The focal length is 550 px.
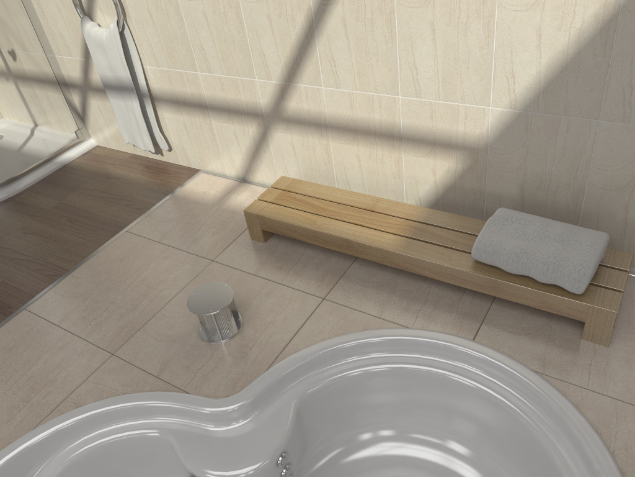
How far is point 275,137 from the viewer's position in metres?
2.25

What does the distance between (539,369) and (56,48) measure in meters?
2.59

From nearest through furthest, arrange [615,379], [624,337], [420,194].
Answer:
[615,379], [624,337], [420,194]

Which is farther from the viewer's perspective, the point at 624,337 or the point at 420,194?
the point at 420,194

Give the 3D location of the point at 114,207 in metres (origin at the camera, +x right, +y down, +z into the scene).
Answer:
(-0.92, -0.14, 2.50)

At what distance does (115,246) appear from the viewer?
2.25m

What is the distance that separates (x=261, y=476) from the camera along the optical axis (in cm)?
147

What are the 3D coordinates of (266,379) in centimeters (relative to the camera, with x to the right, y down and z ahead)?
(-15, 41, 159)

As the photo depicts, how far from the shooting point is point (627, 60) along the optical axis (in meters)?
1.40

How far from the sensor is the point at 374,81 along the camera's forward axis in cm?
184

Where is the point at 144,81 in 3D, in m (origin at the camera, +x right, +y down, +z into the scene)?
(-0.77, -0.70, 2.45)

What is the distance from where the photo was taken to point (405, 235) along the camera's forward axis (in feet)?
5.99

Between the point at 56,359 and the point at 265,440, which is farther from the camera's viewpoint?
the point at 56,359

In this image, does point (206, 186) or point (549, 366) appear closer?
point (549, 366)

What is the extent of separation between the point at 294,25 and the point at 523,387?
1355mm

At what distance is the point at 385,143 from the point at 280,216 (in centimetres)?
46

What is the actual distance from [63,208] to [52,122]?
567mm

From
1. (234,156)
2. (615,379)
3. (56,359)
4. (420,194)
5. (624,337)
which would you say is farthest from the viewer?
(234,156)

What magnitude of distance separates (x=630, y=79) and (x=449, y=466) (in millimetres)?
1230

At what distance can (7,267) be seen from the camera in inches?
88.2

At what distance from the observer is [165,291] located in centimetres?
199

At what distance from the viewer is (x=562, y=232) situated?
5.18ft

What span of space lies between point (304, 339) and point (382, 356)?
0.25m
